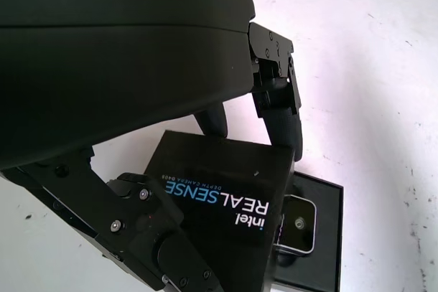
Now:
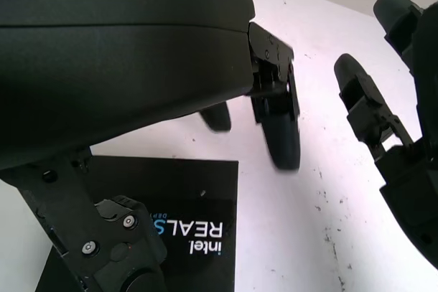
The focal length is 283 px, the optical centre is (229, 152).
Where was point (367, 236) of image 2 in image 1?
out of view
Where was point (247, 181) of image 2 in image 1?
[343, 171]
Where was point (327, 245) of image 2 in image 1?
[412, 239]
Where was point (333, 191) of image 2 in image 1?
[423, 189]
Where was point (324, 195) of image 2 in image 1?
[414, 192]
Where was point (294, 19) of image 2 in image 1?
[398, 4]
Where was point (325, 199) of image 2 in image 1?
[414, 196]
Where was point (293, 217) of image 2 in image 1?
[382, 209]
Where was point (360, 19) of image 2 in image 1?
out of view
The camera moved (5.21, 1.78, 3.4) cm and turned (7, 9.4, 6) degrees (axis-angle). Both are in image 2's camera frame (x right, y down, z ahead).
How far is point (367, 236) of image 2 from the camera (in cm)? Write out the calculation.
Match in image 1: out of view, so can't triangulate
Depth ~ 25.7 cm
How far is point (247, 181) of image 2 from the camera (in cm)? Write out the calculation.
Match in image 1: (343, 171)
Lens distortion: small
Corrected for the turn = (343, 171) rotated by (-7, -9.4, -6) degrees = (296, 195)
Parallax in x = 296 - 247 = 49 px
Pixels from centre = 296 - 229 = 67 px
Depth = (focal length * move right - pixels from centre * move ahead) / parallax = (283 * 5.21 - 67 * 3.4) / 49 = (1474.43 - 227.8) / 49 = 1246.63 / 49 = 25.4 cm
